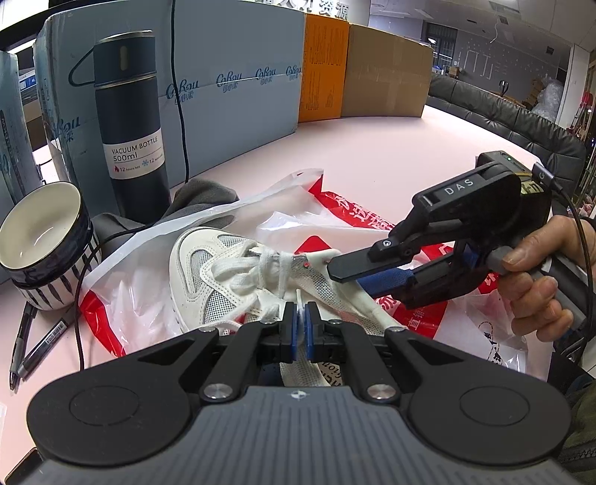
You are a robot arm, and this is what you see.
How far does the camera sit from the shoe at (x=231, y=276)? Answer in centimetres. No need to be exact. 18
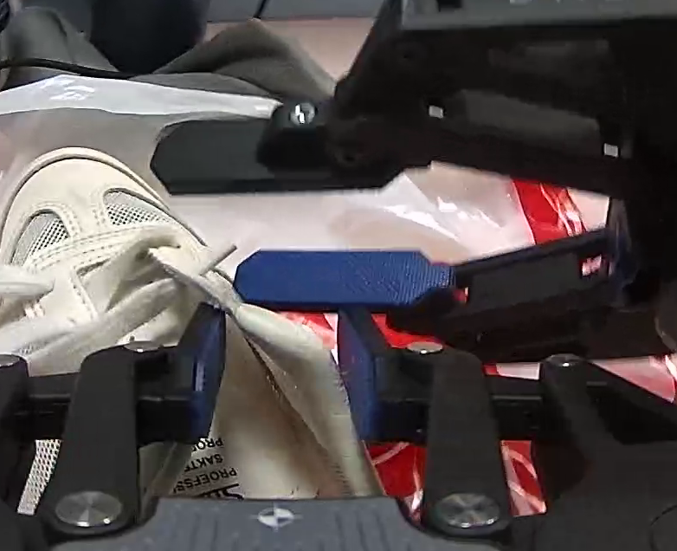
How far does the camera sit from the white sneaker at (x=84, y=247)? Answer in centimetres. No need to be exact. 18
